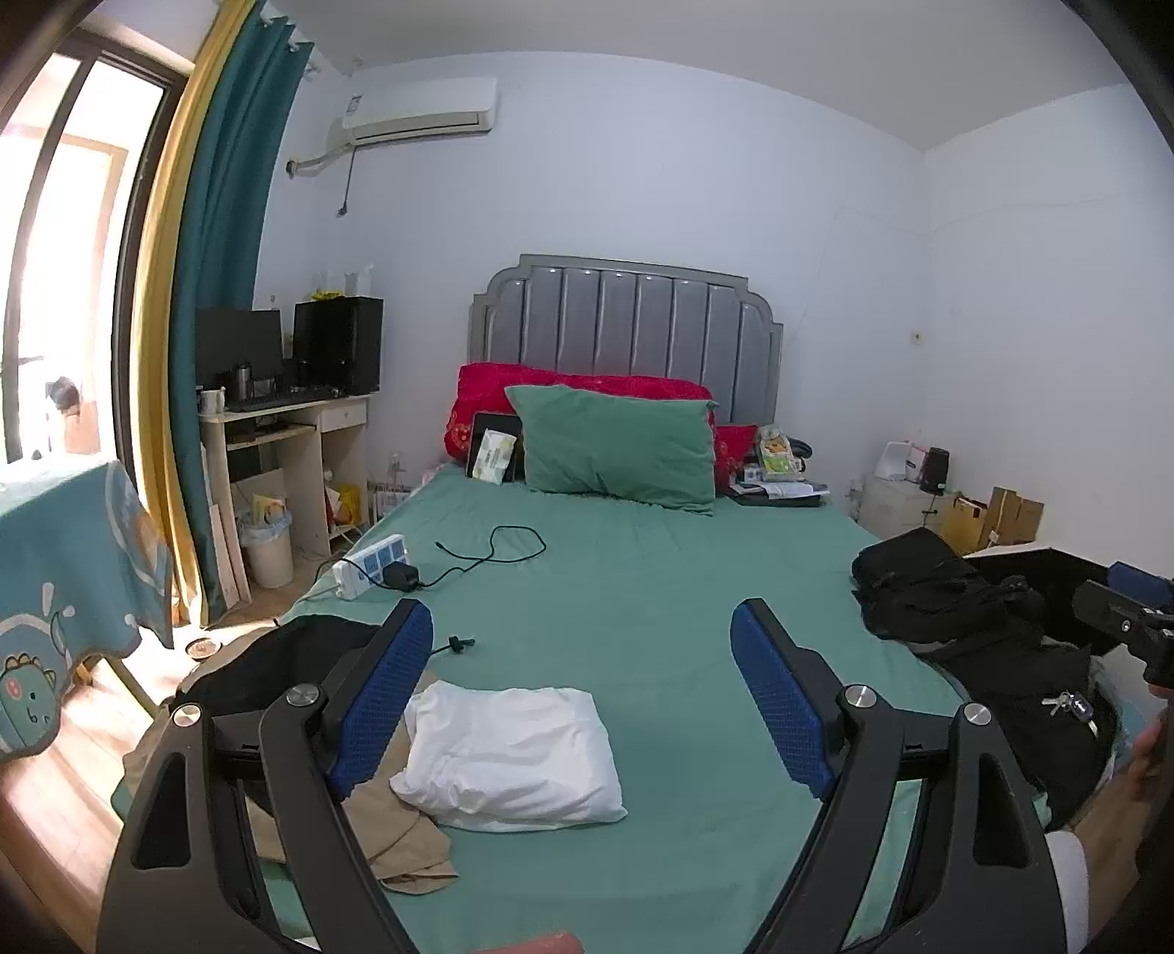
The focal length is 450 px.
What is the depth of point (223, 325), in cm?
124.5
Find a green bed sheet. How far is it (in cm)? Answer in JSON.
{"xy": [621, 614], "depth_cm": 79.2}
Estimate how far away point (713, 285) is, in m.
1.858
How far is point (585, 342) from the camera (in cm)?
194.9
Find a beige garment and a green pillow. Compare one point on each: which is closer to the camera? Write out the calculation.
Beige garment: at (405, 849), depth ≈ 28.1 cm
Green pillow: at (633, 448), depth ≈ 139.7 cm
Comparison: 28.1 < 139.7
Closer to the camera: beige garment
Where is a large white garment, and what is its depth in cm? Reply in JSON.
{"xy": [515, 759], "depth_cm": 39.8}
